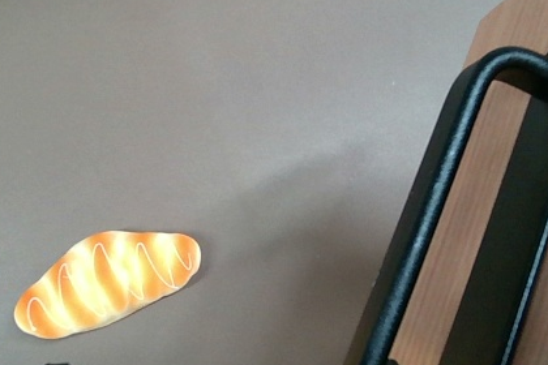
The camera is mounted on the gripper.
how much further forward from the gripper tips to the small orange bread roll at [108, 280]
Options: 3.5 inches | 7.3 inches
Answer: 7.3 inches
In the wrist view, how should the gripper be shifted to sit in line with the handle bar at [433, 194]?
Options: 2.4 inches to the left, 2.1 inches up | 2.4 inches to the right, 2.1 inches up | 2.4 inches to the left, 2.1 inches down | 2.4 inches to the right, 2.1 inches down
Answer: 2.4 inches to the right, 2.1 inches up
Which way should the end effector shift to line up with the small orange bread roll at [108, 280], left or right?
Options: left | right
Answer: left
